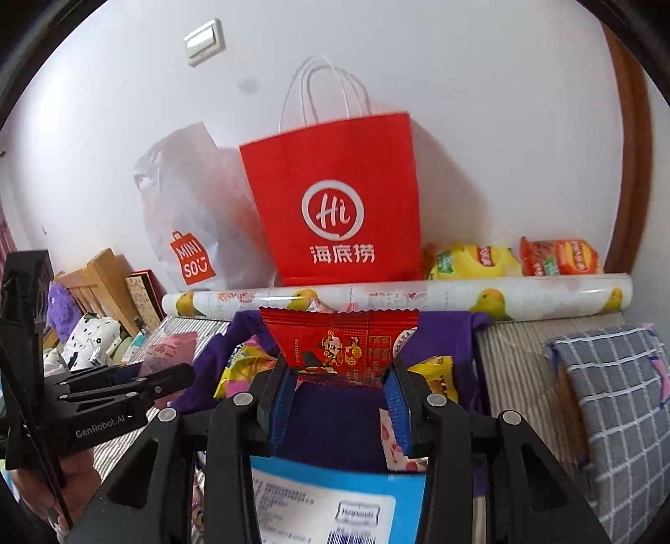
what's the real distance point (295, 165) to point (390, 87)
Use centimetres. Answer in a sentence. Taking depth into account, point (295, 165) and point (390, 87) are 19.7 cm apart.
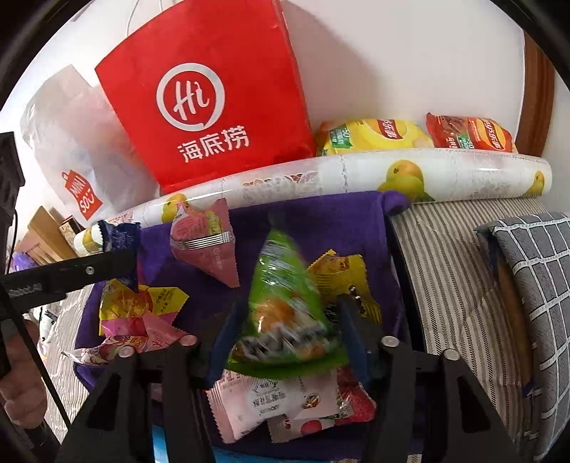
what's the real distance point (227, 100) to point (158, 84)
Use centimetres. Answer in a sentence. Taking depth into account, point (227, 100) and point (158, 84) are 8.6 cm apart.
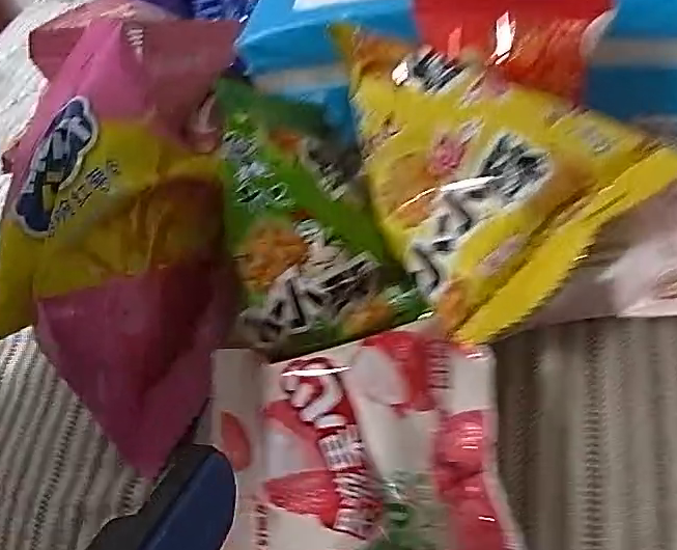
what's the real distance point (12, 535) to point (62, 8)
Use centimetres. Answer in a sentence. Taking depth into account, point (12, 535) and point (62, 8) are 44.3 cm apart.
